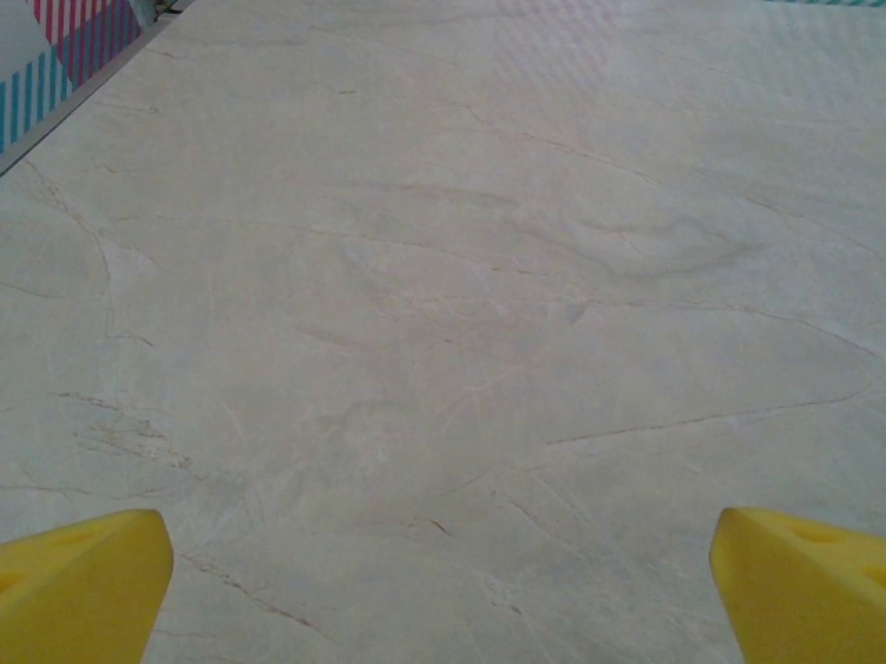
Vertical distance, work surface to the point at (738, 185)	0.0cm
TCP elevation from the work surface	5.4cm
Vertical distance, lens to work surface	15.0cm
